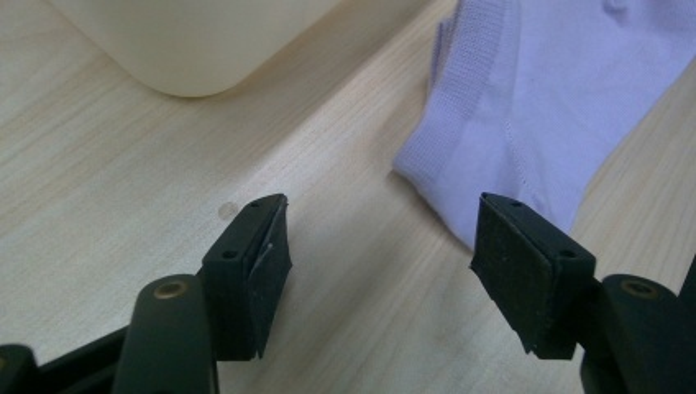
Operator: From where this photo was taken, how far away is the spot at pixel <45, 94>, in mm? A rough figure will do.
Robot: About 117 mm
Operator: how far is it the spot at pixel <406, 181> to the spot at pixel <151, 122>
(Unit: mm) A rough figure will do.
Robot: About 93 mm
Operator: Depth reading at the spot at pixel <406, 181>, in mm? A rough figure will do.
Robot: About 136 mm
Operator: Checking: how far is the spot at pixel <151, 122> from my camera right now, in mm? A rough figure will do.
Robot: About 122 mm
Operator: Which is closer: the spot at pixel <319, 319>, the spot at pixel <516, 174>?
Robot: The spot at pixel <319, 319>
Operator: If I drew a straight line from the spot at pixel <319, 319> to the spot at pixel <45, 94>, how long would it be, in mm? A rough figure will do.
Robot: About 117 mm
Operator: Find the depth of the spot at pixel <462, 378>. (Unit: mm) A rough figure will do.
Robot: About 118 mm
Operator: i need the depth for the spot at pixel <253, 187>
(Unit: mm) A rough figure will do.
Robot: About 123 mm
